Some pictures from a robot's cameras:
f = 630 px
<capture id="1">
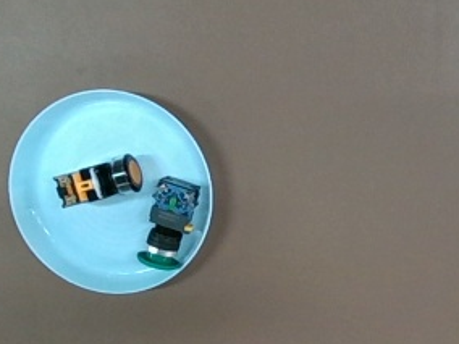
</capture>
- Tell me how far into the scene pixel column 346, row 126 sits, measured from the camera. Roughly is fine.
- 22 inches
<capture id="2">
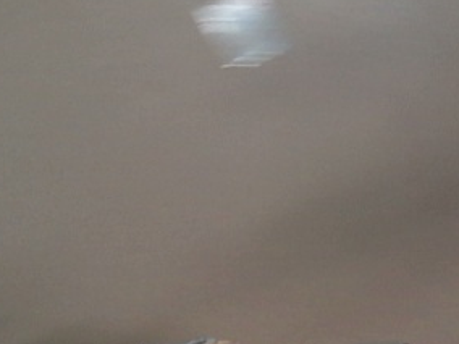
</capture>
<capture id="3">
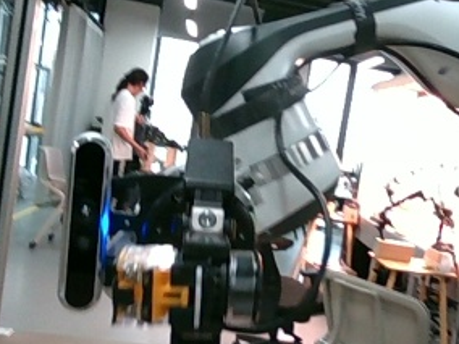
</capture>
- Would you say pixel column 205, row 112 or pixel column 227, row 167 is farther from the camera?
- pixel column 205, row 112
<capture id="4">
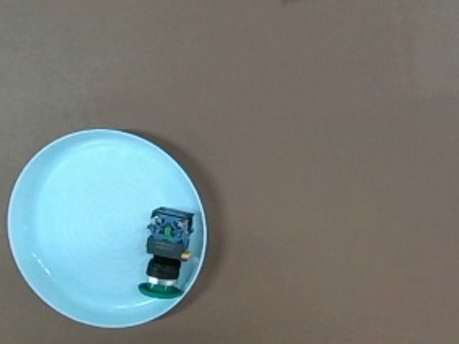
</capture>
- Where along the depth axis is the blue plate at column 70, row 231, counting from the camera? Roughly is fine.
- 24 inches
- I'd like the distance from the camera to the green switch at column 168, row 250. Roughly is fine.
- 22 inches
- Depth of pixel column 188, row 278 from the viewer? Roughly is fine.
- 23 inches
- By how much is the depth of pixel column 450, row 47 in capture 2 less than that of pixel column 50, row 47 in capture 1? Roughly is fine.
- 10 inches
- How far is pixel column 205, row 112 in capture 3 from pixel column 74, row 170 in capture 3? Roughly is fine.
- 6 inches
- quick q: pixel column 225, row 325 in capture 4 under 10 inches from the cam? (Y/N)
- N
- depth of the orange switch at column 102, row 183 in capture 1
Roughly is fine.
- 22 inches
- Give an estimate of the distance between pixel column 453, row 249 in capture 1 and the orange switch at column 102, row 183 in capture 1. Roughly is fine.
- 12 inches
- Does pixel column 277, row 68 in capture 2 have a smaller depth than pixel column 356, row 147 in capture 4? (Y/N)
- Y
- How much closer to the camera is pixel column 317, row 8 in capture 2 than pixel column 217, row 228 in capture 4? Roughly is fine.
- 11 inches
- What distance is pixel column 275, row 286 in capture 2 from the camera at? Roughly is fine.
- 12 inches
